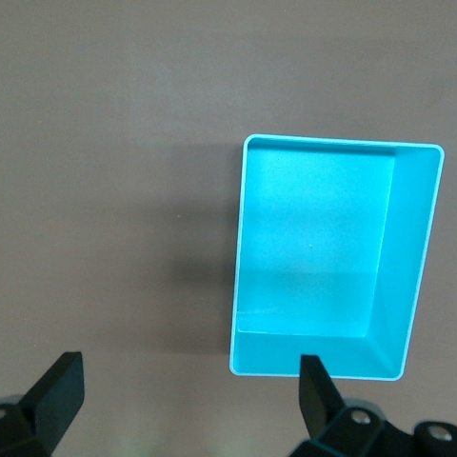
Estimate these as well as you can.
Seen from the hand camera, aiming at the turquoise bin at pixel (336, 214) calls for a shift up.
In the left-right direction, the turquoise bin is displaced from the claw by 191 millimeters right.
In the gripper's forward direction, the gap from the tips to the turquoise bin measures 395 millimeters.
